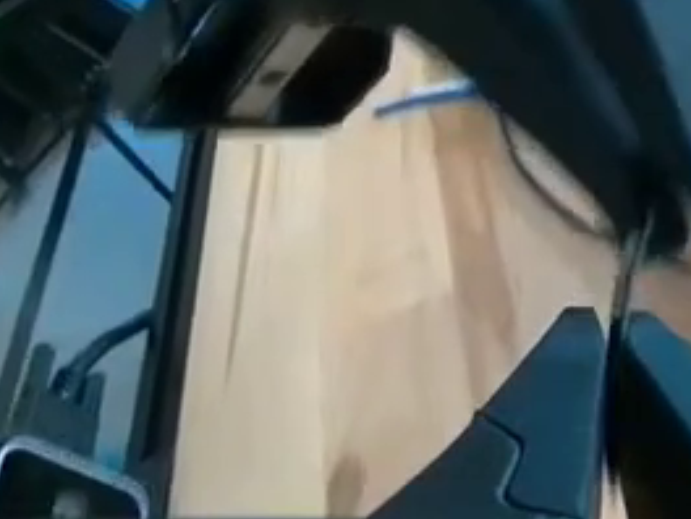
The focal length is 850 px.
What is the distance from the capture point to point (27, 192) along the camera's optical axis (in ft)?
9.055

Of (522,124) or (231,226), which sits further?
(231,226)

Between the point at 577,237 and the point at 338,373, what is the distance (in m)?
0.079

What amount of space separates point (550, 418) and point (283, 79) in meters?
0.141

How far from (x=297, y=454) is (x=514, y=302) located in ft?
0.237

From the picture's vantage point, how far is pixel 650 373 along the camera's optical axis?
79 mm

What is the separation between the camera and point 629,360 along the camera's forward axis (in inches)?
3.31

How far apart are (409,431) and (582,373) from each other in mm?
145

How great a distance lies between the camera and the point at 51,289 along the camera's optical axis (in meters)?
2.244

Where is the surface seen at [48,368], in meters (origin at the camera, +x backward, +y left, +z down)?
(-0.273, 0.084, 0.031)

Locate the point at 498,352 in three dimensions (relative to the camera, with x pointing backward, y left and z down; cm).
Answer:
(-21.8, -4.0, 2.4)

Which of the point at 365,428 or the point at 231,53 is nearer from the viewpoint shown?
the point at 231,53

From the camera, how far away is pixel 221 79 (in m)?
0.188

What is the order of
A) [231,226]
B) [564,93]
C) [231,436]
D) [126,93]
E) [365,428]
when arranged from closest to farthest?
[564,93]
[126,93]
[365,428]
[231,436]
[231,226]

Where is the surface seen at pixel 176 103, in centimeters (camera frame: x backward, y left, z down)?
(-18.5, 3.4, -3.3)

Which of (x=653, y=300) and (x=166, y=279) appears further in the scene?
(x=166, y=279)

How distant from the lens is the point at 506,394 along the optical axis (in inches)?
3.02

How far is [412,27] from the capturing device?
0.434 ft

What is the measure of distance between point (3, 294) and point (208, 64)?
239.5 cm

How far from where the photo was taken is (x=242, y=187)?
34.5 centimetres

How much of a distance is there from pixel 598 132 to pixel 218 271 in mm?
222

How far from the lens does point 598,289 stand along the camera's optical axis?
0.686ft

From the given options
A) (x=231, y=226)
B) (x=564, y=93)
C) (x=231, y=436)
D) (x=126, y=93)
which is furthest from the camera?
(x=231, y=226)
